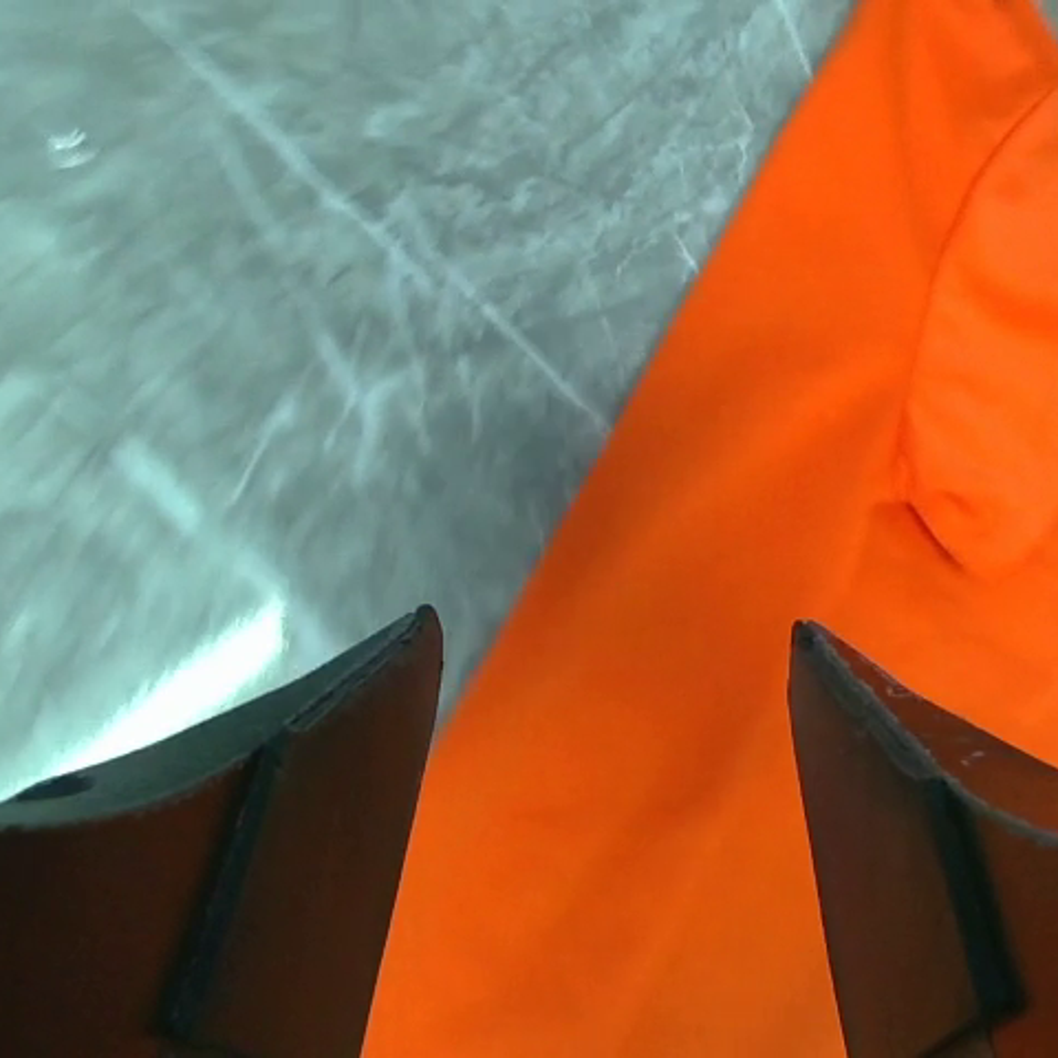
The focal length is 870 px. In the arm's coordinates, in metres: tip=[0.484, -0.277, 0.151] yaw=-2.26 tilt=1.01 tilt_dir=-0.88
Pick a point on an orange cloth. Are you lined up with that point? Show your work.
Orange cloth: at (995, 406)
Where the gripper would land if it went straight down: (508, 630)
Gap right in the picture: about 0.177 m
Gap up in the picture: about 0.085 m
Picture right, in the arm's axes = (cos(yaw), sin(yaw)) = (cos(-2.26), sin(-2.26)) = (-0.636, -0.772)
Picture up, in the arm's axes = (-sin(yaw), cos(yaw)) = (0.772, -0.636)
Move = gap right * picture right + gap up * picture up = 0.177 * (-0.636, -0.772) + 0.085 * (0.772, -0.636) = (-0.047, -0.191) m
Target = tip + move = (0.484, -0.277) + (-0.047, -0.191) = (0.437, -0.468) m
Length of the move = sqrt((-0.047)^2 + (-0.191)^2) = 0.197 m
Lined up (within 0.02 m)? 0.197 >= 0.02, so no
